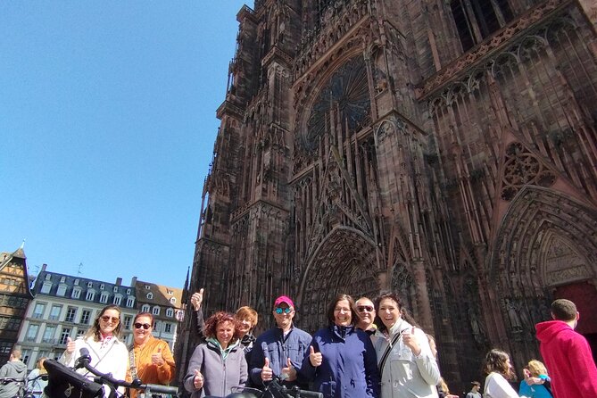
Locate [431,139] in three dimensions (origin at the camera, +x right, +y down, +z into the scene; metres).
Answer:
(4.24, -1.89, 11.27)

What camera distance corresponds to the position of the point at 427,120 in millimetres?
11719

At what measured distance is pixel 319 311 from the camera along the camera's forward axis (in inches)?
485

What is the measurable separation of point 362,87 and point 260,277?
9.13m

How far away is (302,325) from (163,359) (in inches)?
391

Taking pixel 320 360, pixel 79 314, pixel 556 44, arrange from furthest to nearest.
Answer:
pixel 79 314 → pixel 556 44 → pixel 320 360

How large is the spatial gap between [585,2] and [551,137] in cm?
294

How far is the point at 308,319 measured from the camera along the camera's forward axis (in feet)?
41.3

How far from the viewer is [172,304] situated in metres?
40.5

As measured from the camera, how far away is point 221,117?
2353cm

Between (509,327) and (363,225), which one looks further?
(363,225)

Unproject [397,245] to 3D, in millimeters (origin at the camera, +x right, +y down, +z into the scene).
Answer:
(2520, 1192, 8984)

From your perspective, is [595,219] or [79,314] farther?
[79,314]

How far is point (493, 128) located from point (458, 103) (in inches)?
69.3

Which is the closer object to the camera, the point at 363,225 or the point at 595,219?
the point at 595,219

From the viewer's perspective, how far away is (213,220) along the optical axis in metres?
19.3

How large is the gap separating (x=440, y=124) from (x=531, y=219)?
170 inches

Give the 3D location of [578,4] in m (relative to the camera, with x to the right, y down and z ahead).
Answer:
(6.43, -4.47, 8.10)

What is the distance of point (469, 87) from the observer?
10656 millimetres

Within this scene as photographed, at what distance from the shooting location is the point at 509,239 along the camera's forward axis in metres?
8.34

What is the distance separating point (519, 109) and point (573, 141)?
174 cm

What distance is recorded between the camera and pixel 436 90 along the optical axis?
11.5 metres

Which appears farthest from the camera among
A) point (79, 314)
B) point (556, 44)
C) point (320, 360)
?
point (79, 314)
